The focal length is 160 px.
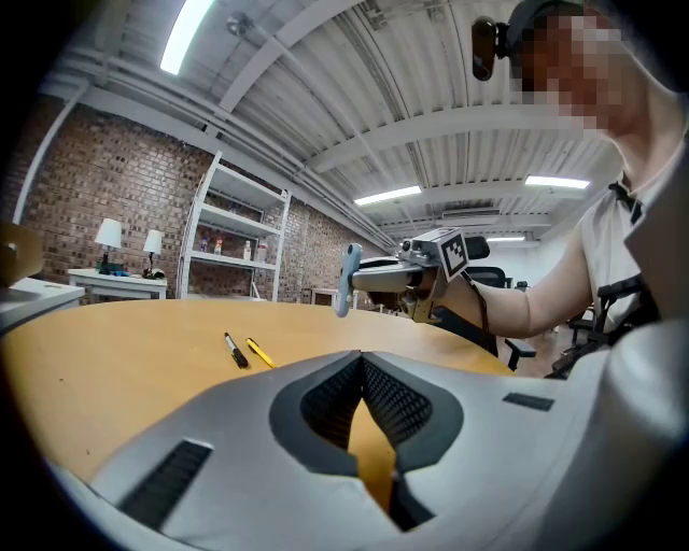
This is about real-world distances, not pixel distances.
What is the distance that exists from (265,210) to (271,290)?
3.853 ft

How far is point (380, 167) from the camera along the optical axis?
7.384 ft

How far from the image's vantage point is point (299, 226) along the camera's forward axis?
269.7 centimetres

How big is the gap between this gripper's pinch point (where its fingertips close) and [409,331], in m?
0.358

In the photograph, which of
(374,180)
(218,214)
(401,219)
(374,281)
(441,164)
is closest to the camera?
(374,281)

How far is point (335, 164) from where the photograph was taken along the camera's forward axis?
2.158 metres

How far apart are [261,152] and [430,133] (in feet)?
7.076

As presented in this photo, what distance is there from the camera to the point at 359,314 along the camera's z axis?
25.89 inches

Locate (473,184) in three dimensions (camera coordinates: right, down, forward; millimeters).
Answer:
(2257, -1649, 2525)

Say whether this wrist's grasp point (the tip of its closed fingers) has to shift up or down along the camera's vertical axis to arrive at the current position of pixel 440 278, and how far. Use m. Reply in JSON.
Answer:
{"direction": "up", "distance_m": 0.042}

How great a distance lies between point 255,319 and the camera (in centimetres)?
41.3

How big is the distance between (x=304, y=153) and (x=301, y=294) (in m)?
2.363

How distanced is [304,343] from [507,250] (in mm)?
5613

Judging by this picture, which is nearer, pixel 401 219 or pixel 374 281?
pixel 374 281

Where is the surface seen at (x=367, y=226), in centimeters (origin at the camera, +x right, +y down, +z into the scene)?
(31.3, -113.1, 413.1)

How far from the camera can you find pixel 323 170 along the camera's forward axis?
7.575 feet

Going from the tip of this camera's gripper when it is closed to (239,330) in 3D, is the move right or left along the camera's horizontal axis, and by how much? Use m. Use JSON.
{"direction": "left", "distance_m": 0.257}

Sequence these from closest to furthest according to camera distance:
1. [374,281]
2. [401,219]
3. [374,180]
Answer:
[374,281] → [374,180] → [401,219]

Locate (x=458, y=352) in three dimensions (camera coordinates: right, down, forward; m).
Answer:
(0.195, 0.157, 0.262)

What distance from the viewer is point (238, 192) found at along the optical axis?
5.069ft

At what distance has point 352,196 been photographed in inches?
131.35

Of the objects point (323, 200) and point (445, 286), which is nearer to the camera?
point (445, 286)

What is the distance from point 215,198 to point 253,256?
0.891 m

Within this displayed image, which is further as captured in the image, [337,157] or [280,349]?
[337,157]

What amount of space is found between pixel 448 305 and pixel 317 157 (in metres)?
2.811

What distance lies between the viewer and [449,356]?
0.246 meters

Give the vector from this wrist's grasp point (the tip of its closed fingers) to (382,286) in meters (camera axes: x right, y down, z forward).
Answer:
(0.029, -0.031, 0.108)
